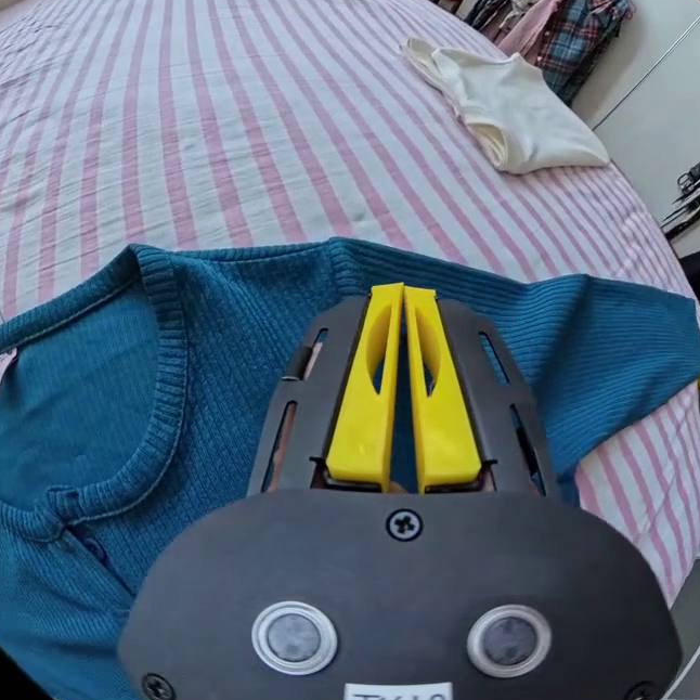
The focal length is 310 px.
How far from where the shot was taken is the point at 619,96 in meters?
0.712

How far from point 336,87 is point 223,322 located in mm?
370

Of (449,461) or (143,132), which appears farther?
(143,132)

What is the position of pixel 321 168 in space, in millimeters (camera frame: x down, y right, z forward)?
(-190, -36, 285)

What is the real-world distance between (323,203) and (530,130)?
42.3cm

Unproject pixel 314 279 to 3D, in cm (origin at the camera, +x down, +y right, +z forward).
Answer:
(-5.5, -2.8, 23.5)

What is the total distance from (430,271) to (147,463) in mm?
271

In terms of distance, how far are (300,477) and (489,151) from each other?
1.579 ft

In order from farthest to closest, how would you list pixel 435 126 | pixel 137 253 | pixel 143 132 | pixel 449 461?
pixel 435 126
pixel 143 132
pixel 137 253
pixel 449 461

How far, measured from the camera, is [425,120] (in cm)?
35.1

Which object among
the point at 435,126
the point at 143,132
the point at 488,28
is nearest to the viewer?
the point at 143,132

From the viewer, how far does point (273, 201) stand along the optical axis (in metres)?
0.263

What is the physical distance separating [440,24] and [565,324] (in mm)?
894

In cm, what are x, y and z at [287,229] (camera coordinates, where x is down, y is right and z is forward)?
(-10.8, -5.9, 26.1)

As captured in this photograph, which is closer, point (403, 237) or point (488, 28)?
point (403, 237)

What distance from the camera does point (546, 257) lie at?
1.083 feet

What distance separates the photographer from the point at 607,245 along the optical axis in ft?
1.214

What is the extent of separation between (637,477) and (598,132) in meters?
1.656

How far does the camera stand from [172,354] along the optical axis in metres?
0.204

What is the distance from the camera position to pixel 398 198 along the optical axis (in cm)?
30.0

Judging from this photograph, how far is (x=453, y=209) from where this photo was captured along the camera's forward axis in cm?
31.5

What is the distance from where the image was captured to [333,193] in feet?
0.921

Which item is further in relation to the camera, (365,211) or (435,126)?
(435,126)
